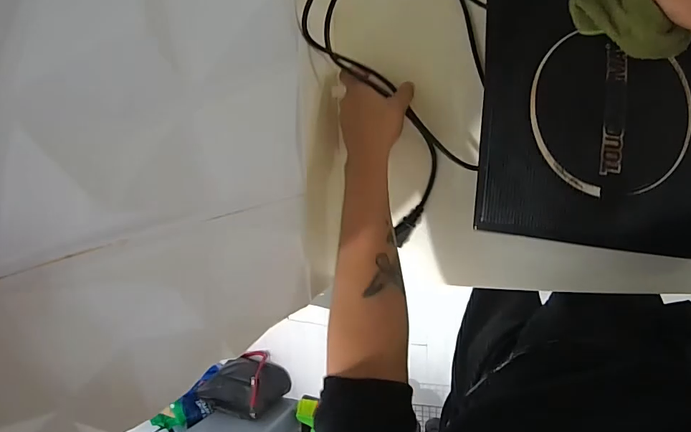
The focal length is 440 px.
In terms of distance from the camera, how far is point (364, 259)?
0.40 metres

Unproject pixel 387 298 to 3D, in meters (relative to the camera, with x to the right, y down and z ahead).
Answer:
(0.038, 0.076, 0.398)

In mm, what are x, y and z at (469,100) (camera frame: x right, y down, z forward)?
(144, -135, 489)

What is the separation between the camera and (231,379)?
5.688 ft

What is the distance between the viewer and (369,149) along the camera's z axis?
439 mm

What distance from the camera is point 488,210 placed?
431mm

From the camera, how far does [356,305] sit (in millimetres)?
388

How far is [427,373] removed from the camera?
1.51m

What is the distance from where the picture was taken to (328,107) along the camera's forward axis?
0.52 m

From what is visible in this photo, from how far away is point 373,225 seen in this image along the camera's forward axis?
417mm

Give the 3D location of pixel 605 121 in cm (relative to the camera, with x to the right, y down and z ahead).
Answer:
(24.6, -8.9, 35.9)

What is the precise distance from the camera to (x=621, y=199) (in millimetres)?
365

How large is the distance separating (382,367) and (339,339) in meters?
0.05
